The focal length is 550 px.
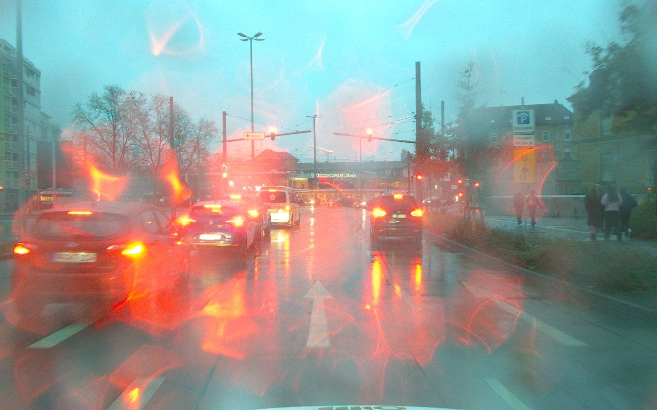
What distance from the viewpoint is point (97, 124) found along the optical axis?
264 inches

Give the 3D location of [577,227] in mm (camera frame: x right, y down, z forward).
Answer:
(6190, 613, 14049)

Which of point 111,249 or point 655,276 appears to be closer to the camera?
point 111,249

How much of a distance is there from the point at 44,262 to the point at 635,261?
943cm

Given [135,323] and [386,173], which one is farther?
[386,173]

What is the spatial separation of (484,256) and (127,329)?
33.7ft

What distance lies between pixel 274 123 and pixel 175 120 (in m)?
6.75

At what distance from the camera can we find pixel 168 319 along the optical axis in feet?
22.6

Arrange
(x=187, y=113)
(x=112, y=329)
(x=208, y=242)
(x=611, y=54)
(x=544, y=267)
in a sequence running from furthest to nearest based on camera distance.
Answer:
(x=187, y=113) > (x=208, y=242) > (x=544, y=267) > (x=611, y=54) > (x=112, y=329)

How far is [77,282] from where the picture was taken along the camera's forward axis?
6.60 meters

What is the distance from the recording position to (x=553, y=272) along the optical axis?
11.5 meters

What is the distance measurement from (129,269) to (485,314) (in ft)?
33.5

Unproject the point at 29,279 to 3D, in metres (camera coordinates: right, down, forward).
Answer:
(-3.64, 0.89, 6.60)

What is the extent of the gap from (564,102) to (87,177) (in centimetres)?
1169

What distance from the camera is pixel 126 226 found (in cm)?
696

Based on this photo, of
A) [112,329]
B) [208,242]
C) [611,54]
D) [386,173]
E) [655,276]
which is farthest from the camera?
[386,173]

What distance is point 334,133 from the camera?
39.4 metres

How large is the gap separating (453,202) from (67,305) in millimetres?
10555

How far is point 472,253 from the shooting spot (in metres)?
14.7

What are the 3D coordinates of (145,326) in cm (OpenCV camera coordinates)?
(-231, 147, 677)

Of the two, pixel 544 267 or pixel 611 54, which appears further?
pixel 544 267

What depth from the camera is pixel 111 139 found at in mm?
6885

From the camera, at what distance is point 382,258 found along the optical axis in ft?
63.6
